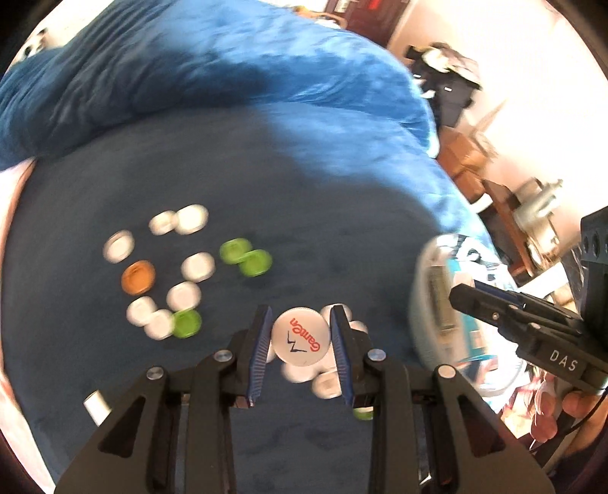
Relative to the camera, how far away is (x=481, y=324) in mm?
198

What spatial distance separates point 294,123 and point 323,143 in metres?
0.088

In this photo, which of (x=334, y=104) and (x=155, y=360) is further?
(x=334, y=104)

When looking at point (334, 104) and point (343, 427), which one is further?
point (334, 104)

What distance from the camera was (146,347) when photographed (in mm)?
203

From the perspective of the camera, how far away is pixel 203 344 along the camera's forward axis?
0.224 metres

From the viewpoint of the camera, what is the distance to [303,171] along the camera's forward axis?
40.0 cm

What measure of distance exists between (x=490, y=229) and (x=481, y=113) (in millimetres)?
852

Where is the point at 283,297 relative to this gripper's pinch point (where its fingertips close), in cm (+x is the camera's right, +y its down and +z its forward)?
(-2.3, 1.8, 14.5)

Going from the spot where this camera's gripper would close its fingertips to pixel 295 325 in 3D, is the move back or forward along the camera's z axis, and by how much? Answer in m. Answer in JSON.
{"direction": "back", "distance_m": 0.018}

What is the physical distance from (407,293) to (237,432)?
0.289m

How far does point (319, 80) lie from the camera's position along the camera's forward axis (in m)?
0.437

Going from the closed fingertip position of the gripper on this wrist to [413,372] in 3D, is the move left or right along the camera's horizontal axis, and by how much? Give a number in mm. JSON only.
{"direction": "right", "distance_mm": 39}

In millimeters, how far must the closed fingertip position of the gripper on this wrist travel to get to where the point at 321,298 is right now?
159

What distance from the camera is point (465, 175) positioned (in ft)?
3.910

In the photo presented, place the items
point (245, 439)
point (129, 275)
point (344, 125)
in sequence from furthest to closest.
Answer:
point (344, 125) > point (129, 275) > point (245, 439)

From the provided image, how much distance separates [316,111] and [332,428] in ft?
2.144

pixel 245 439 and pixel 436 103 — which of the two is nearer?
pixel 245 439

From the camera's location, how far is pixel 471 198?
3.793ft

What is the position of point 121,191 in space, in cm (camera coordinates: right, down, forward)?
(-29.9, -10.1, 29.1)

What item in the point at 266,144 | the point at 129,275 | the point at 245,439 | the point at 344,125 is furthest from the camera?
the point at 344,125

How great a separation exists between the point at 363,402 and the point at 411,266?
1.070ft

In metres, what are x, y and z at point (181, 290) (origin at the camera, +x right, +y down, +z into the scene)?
(-0.140, 0.042, 0.241)

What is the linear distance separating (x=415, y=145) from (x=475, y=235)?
1.064ft

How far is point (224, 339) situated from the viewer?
23.4 cm

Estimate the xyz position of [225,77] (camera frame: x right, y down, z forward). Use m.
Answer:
(-0.153, -0.349, 0.350)

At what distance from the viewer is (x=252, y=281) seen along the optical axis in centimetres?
27.7
